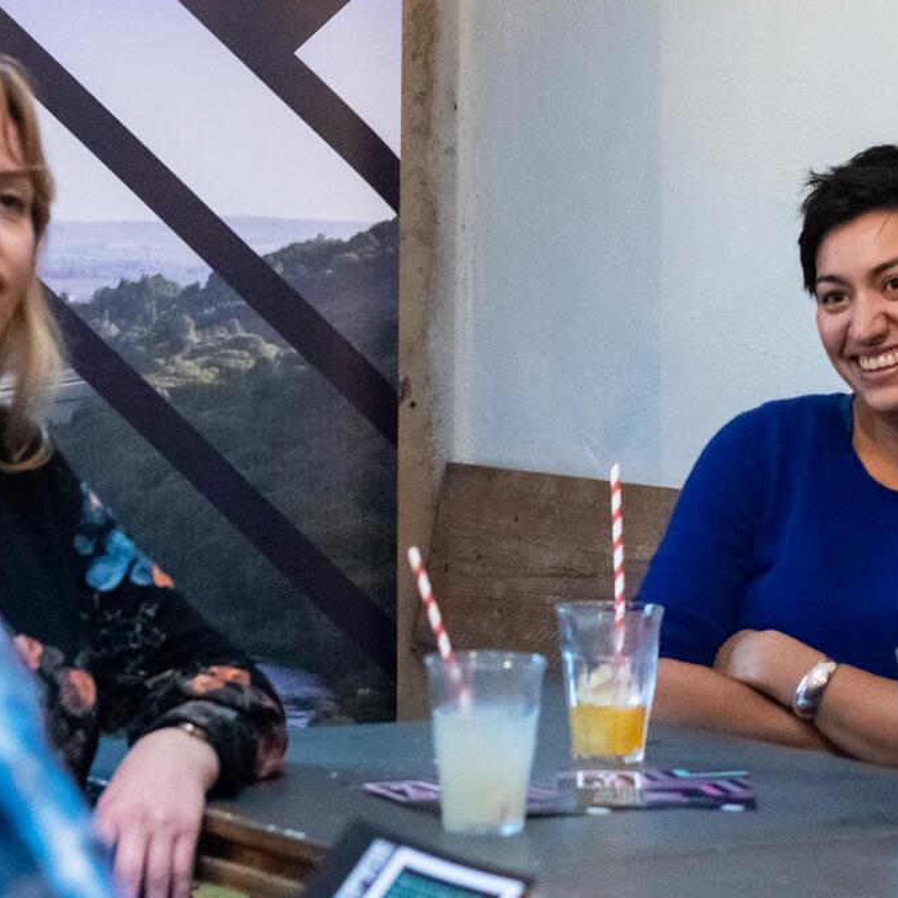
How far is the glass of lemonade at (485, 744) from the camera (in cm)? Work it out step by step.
Opposite edges: (486, 651), (479, 836)
True size ≈ 13.0 cm
Size in the image = √((486 − 479)² + (836 − 651)²) = 185 px
Focal length ≈ 3880 px
Distance from the camera = focal length × true size / size in the image = 3880 × 13.0 / 185 = 272.6 cm
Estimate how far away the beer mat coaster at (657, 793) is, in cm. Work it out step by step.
Opposite edges: (559, 789), (753, 789)
True size ≈ 14.3 cm
Size in the image = 753 − 559 = 194 px
Distance from the camera = focal length × true size / size in the image = 3880 × 14.3 / 194 = 286.0 cm
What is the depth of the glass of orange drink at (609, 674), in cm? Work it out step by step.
Opposite edges: (609, 602), (609, 768)
True size ≈ 12.6 cm
Size in the image = 768 − 602 = 166 px
Distance from the camera = focal length × true size / size in the image = 3880 × 12.6 / 166 = 294.5 cm
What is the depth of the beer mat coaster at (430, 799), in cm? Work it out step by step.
Opposite edges: (366, 793), (579, 806)
True size ≈ 15.6 cm
Size in the image = √((579 − 366)² + (806 − 793)²) = 213 px
Distance from the camera = focal length × true size / size in the image = 3880 × 15.6 / 213 = 284.2 cm
